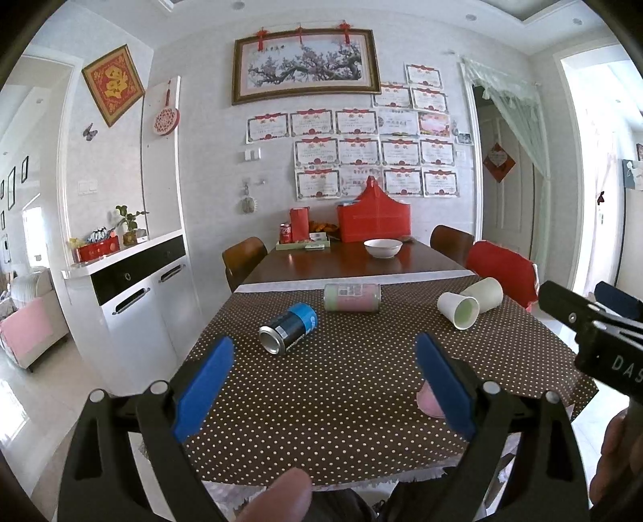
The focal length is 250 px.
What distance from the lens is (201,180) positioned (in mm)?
1498

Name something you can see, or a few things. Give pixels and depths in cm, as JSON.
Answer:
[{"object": "white cabinet", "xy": [133, 289], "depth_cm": 101.7}, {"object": "pink cup", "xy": [428, 402], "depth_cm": 28.4}, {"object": "white bowl", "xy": [383, 248], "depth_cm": 102.1}, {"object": "cloth", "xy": [322, 382], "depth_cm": 38.1}, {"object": "blue can", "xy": [289, 327], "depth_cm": 45.6}]

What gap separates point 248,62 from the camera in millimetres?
1230

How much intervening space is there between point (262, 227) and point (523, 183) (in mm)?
2437

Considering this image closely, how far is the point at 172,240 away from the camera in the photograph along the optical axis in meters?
1.438

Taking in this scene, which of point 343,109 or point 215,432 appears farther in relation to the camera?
point 343,109

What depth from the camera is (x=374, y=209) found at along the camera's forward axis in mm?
1361

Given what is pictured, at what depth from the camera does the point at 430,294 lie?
66.9 centimetres

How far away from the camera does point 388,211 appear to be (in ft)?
4.478

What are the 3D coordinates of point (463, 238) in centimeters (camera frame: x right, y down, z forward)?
(72.3, -15.4, 113.0)

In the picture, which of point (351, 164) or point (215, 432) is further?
point (351, 164)

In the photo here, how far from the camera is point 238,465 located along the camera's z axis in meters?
0.221

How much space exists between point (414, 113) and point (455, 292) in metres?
1.352

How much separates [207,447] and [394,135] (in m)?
1.747

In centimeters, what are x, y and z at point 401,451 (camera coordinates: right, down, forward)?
(9.7, 22.9, 23.5)

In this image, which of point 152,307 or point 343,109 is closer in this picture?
point 152,307

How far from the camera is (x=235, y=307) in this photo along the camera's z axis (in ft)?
2.181

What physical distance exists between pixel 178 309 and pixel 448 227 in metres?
1.802
